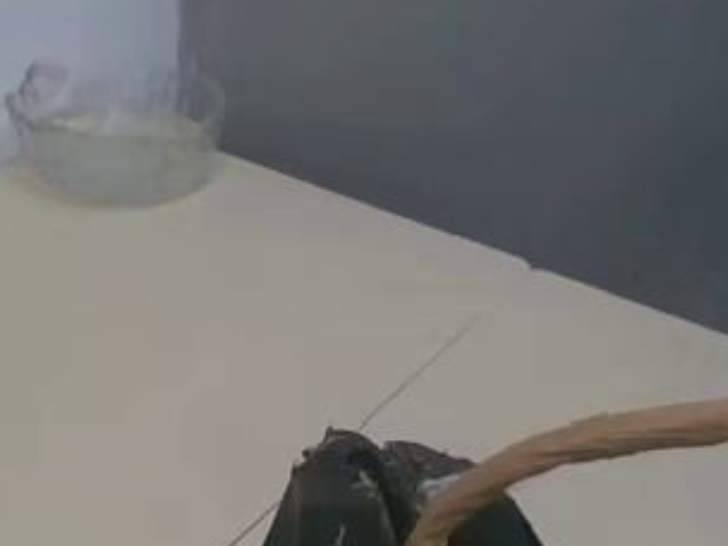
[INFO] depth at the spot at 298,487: 3 inches
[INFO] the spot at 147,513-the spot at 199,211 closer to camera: the spot at 147,513
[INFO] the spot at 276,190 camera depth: 30 inches
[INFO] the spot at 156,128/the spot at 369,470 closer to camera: the spot at 369,470
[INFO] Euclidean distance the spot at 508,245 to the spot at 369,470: 29 inches
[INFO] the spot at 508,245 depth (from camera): 32 inches
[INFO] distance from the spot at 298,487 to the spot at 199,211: 25 inches
